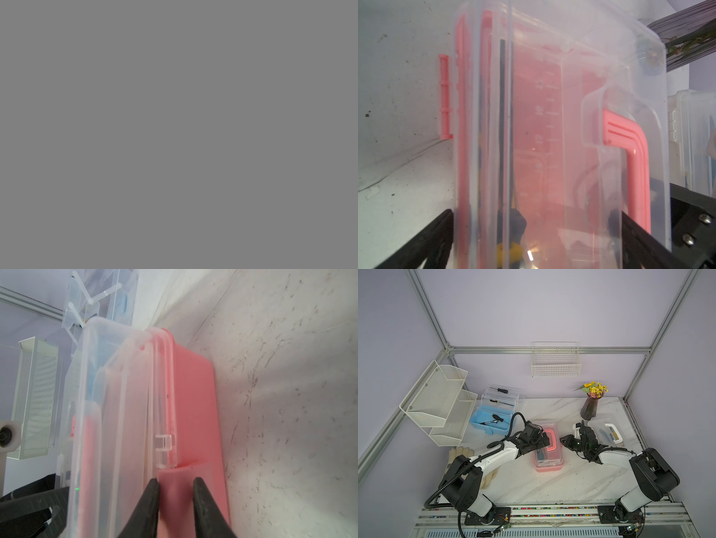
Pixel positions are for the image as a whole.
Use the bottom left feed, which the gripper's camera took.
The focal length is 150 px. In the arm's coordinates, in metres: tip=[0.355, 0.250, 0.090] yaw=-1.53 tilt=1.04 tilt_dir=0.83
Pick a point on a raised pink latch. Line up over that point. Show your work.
Raised pink latch: pixel (178, 478)
Spot straight below the gripper: (175, 486)
Offset right in the picture ≈ 0.006 m
Offset up in the picture ≈ 0.006 m
Picture right, in the arm's axes = (cos(yaw), sin(yaw)) = (cos(-1.53), sin(-1.53)) = (0.041, -0.999)
Picture up, in the arm's axes = (-sin(yaw), cos(yaw)) = (0.999, 0.041)
Move = offset right * picture right + offset up * picture up = 0.006 * (0.041, -0.999) + 0.006 * (0.999, 0.041) = (0.006, -0.006) m
New position = tip + move = (0.355, 0.250) + (0.006, -0.006) = (0.361, 0.244) m
Distance to move = sqrt(0.006^2 + (-0.006)^2) = 0.008 m
Lined up already (within 0.02 m)? 0.008 < 0.02, so yes
